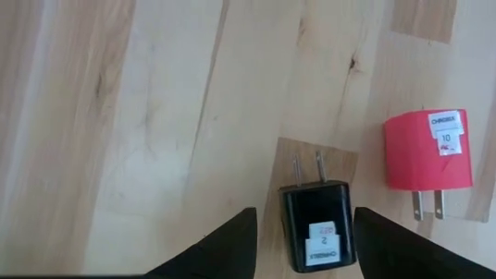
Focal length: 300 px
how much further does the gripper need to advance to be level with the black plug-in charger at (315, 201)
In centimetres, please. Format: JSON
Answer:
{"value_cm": 2.6}
